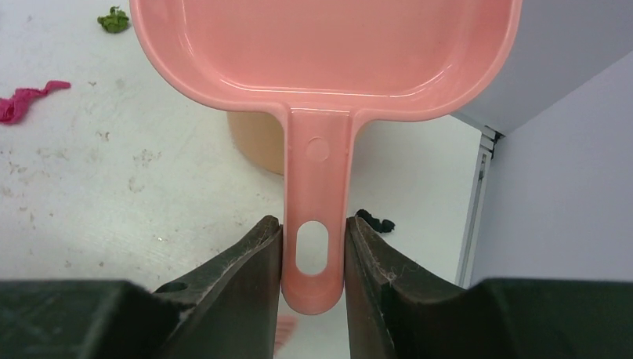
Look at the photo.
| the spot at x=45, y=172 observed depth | 45.6 cm |
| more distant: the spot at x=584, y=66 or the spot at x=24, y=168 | the spot at x=584, y=66 |
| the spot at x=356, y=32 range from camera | 14.5 cm |
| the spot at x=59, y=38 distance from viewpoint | 53.8 cm |
